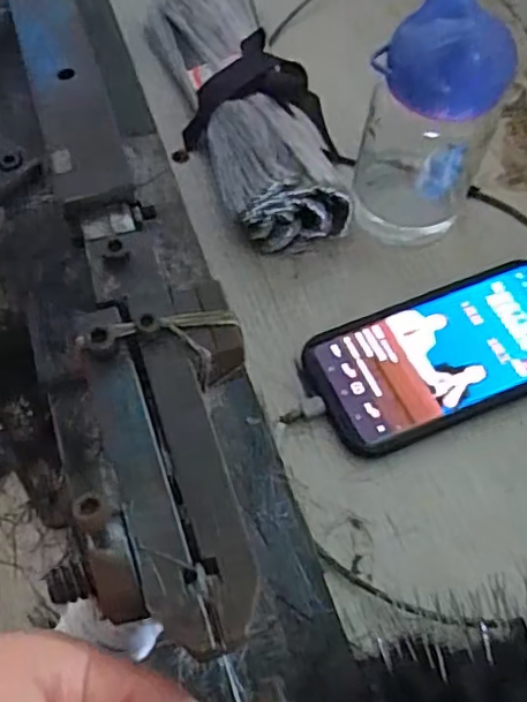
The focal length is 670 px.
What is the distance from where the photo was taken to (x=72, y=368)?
32.6cm

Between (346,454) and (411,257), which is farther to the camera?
(411,257)

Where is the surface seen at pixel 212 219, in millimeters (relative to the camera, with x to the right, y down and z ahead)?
(-32, -84, 426)

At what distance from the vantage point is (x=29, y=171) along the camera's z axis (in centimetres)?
38.3

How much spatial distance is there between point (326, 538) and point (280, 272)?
0.555 feet

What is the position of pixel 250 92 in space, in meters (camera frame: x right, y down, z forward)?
(-0.009, -0.172, 0.447)

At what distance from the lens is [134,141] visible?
0.409 meters

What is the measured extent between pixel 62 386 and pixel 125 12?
1.197ft

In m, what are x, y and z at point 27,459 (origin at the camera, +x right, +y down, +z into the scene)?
(-0.131, 0.060, 0.363)

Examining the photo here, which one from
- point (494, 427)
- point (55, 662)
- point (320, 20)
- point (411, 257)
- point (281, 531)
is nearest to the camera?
point (55, 662)

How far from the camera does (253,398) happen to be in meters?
0.335

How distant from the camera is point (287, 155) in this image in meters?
0.402

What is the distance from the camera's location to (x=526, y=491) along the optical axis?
36.0 cm

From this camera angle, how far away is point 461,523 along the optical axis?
0.351 meters

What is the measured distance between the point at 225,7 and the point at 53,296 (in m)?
0.273

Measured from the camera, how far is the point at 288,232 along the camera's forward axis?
1.387ft

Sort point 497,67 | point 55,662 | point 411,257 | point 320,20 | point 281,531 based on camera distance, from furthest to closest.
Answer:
point 320,20, point 411,257, point 497,67, point 281,531, point 55,662

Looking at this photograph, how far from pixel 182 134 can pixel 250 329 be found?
0.172 metres

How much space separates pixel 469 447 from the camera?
36.8 centimetres

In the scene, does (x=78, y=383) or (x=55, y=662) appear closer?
(x=55, y=662)

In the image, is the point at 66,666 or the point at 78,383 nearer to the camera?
the point at 66,666

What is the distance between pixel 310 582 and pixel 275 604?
0.018 meters

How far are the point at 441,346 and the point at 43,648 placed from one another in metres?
0.282
